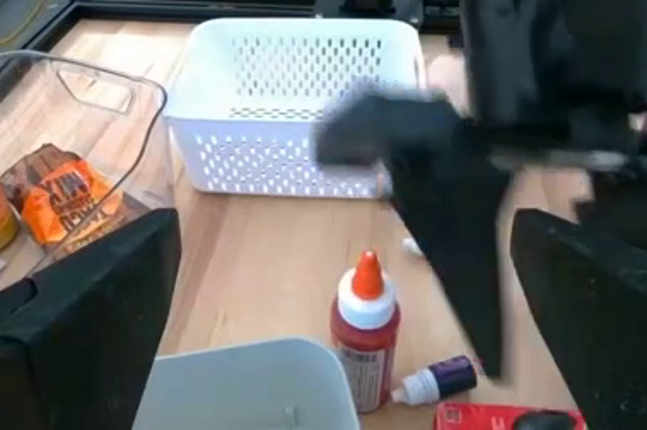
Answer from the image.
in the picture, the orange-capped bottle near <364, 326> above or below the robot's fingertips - Below.
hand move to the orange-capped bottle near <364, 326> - Right 0.8 inches, down 4.6 inches, forward 4.7 inches.
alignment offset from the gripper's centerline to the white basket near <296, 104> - Left 0.6 inches, down 3.8 inches.
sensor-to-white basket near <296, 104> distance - 21.3 inches.
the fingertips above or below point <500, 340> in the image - Above.
